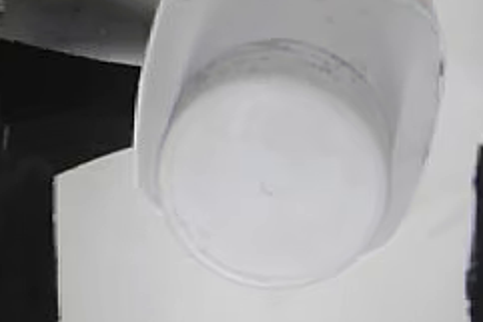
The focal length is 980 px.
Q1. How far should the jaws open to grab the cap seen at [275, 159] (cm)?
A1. About 3.8 centimeters, judging by the image.

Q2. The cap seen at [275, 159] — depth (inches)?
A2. Approximately 6.3 inches.

